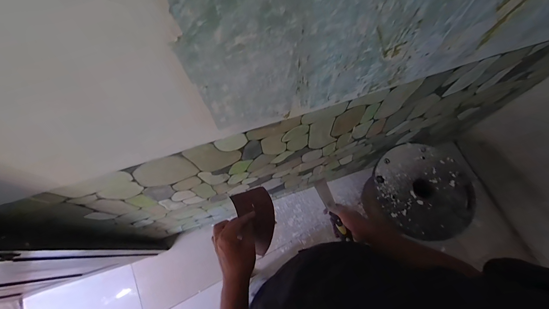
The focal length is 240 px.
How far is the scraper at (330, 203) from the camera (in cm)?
65.7
